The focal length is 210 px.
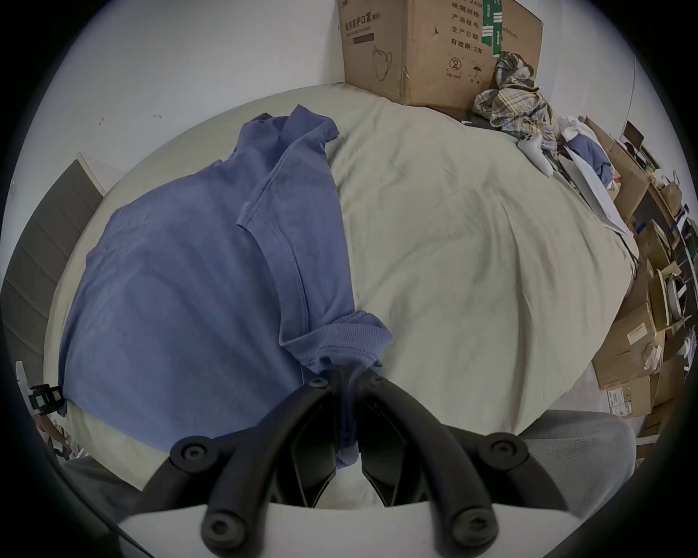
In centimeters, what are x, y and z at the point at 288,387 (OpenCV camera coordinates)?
(-3.7, 6.5, 11.2)

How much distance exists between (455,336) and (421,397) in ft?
0.148

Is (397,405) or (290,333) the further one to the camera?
(290,333)

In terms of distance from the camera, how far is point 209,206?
174mm

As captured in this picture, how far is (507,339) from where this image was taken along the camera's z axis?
0.374ft

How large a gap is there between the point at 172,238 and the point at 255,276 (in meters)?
0.120

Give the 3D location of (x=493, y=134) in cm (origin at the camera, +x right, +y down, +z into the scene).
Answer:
(31.0, -31.1, 29.8)

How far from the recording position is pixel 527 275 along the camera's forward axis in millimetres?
135

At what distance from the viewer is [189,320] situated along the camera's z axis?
0.404 feet

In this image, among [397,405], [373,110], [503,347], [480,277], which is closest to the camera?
[397,405]

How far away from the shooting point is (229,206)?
0.174 metres

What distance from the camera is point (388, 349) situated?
11.9 centimetres

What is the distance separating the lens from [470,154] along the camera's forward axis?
0.238 metres

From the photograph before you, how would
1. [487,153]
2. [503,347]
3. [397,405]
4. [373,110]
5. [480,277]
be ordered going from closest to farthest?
1. [397,405]
2. [503,347]
3. [480,277]
4. [487,153]
5. [373,110]

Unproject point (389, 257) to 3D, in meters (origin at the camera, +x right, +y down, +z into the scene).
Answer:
(0.030, -0.016, 0.150)

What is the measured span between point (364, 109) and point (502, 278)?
0.436 metres

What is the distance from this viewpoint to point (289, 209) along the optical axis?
15.2 centimetres

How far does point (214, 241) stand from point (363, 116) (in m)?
0.351

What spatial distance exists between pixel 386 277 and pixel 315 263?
50mm

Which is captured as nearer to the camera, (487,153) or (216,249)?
(216,249)

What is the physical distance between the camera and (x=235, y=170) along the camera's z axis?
0.192 meters

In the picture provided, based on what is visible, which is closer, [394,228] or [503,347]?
[503,347]

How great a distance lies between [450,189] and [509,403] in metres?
0.205
